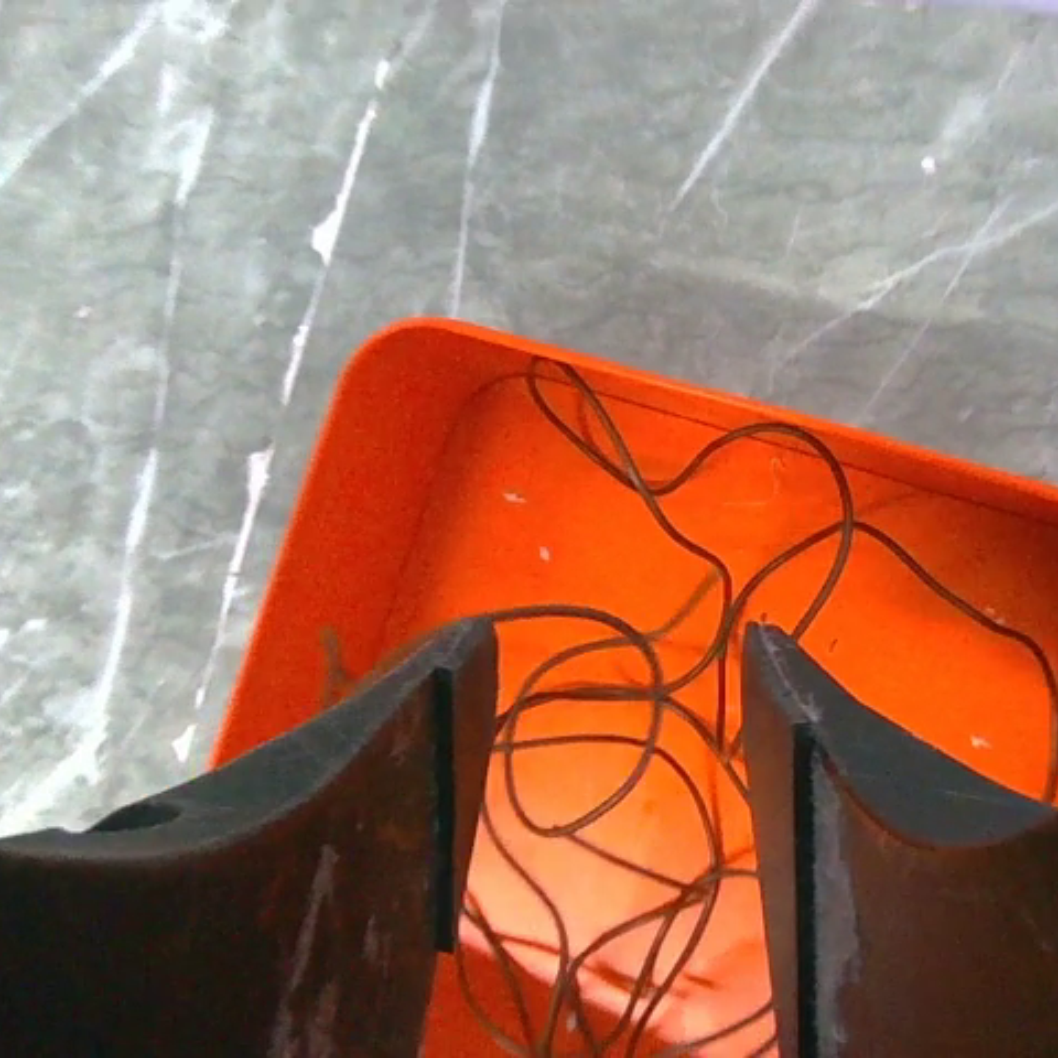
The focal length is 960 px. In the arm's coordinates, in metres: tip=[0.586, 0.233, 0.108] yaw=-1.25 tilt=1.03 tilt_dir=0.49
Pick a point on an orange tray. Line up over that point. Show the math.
Orange tray: at (459, 516)
Where the gripper would land: (733, 650)
Gap right in the picture ≈ -0.075 m
Gap up in the picture ≈ 0.035 m
Picture right, in the arm's axes = (cos(yaw), sin(yaw)) = (cos(-1.25), sin(-1.25)) = (0.315, -0.949)
Picture up, in the arm's axes = (-sin(yaw), cos(yaw)) = (0.949, 0.315)
Move = gap right × picture right + gap up × picture up = -0.075 × (0.315, -0.949) + 0.035 × (0.949, 0.315) = (0.010, 0.082) m
Target = tip + move = (0.586, 0.233) + (0.010, 0.082) = (0.596, 0.315) m
Distance to move = √(0.010² + 0.082²) = 0.083 m
Lined up before the move (within 0.02 m)? 0.083 ≥ 0.02, so no
